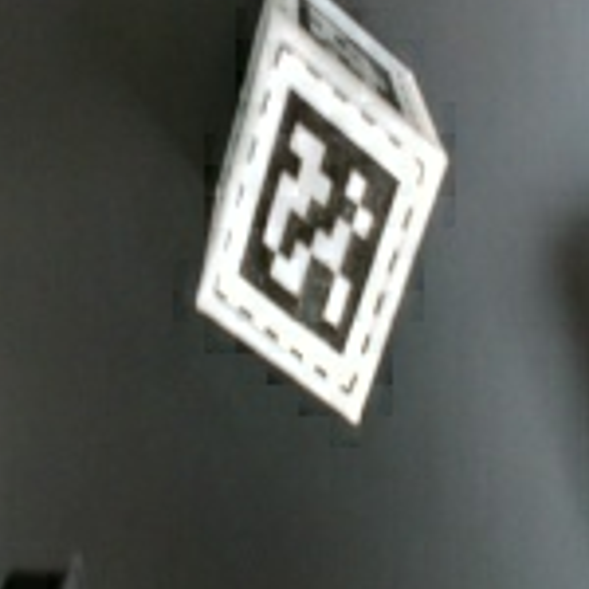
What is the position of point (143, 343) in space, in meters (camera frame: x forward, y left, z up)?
(0.140, 0.034, -0.006)

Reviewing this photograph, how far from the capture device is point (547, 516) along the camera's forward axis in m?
0.153

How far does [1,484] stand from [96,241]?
4.3 cm

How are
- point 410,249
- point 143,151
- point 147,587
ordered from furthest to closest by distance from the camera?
point 147,587, point 143,151, point 410,249

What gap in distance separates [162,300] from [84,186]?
0.069 ft

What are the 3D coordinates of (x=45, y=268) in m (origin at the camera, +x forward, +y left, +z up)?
(0.135, 0.054, 0.003)

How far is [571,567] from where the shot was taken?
15.7 centimetres

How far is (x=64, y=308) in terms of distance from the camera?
0.137 m

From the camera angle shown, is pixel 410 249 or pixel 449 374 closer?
pixel 410 249

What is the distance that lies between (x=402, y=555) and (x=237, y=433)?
0.045 m

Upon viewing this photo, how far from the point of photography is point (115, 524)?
0.496 feet

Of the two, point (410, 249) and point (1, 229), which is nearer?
point (410, 249)

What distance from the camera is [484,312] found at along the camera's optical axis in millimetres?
139

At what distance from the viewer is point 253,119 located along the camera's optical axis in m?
0.097

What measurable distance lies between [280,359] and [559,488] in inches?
3.29

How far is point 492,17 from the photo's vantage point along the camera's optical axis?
123 mm

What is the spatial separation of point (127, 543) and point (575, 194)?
0.113 meters

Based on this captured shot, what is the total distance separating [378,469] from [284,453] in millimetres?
23

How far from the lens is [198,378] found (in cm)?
14.2

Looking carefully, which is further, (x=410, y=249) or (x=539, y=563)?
(x=539, y=563)

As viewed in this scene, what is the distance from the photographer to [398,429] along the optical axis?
14.6 cm

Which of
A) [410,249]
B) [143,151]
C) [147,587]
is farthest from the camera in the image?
[147,587]

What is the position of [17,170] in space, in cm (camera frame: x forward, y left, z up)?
(12.9, 5.7, 1.4)
